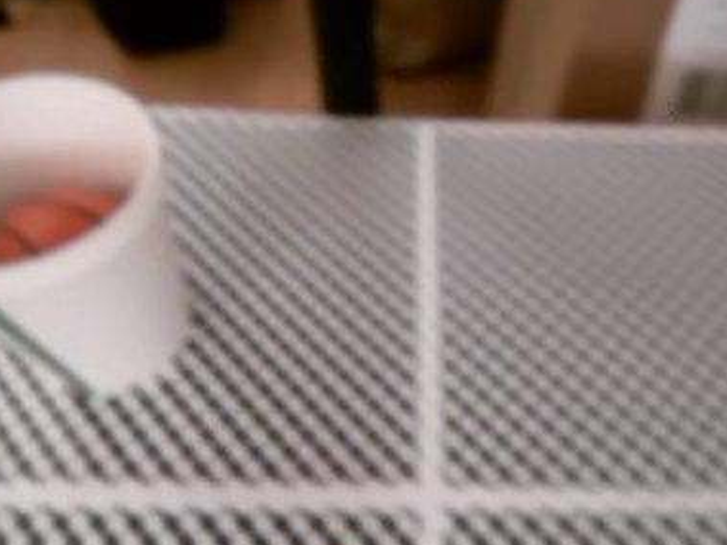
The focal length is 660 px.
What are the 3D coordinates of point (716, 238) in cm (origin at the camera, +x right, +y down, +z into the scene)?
(17.9, -1.7, 32.3)

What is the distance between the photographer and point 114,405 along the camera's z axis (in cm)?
28.3

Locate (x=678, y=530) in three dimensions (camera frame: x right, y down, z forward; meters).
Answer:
(0.123, 0.101, 0.252)

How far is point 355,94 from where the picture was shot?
0.383 m

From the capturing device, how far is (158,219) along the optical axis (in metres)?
0.234

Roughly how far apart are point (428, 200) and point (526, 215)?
50 mm

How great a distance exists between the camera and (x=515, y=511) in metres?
0.257

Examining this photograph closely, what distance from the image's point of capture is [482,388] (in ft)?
0.929

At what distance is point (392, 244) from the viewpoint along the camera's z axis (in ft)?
1.052

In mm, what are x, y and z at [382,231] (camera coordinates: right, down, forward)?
(9, -20, 325)

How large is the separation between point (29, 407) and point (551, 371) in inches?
8.44

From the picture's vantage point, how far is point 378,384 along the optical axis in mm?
284

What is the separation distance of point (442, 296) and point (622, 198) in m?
0.114

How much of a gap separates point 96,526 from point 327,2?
0.835 ft

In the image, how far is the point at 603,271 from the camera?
31.4 cm

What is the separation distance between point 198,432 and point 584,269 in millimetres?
188

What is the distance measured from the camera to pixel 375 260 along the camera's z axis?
0.316 m

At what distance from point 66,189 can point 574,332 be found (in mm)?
221
